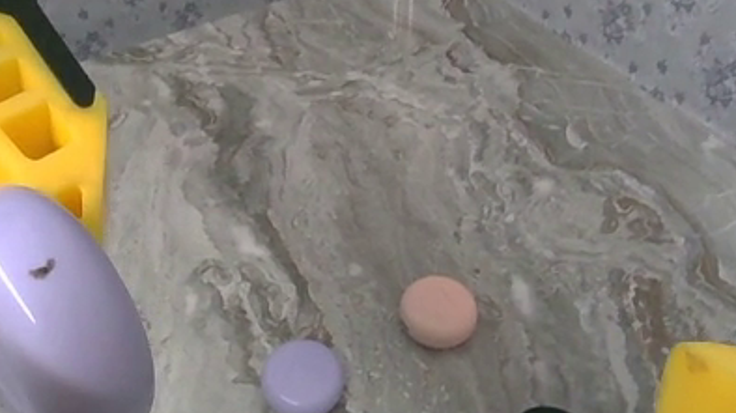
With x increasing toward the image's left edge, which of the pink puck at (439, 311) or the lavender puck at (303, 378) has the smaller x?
the pink puck
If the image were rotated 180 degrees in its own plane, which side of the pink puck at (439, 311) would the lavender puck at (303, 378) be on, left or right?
right
